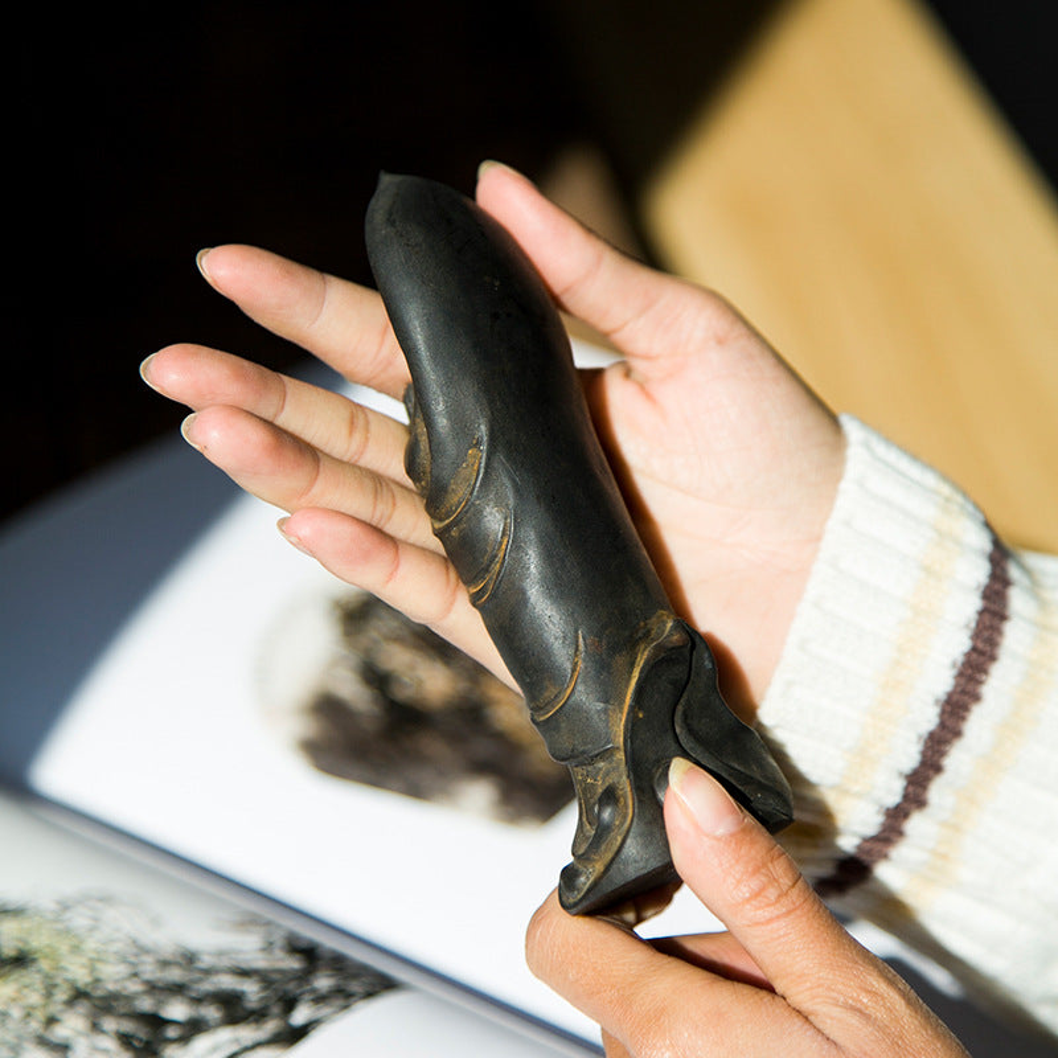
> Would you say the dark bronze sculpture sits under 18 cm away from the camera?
no
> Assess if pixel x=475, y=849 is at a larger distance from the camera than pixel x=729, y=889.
yes
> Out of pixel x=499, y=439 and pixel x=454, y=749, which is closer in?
That would be pixel x=499, y=439.
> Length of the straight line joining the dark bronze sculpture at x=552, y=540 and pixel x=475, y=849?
It's about 11.2 cm.
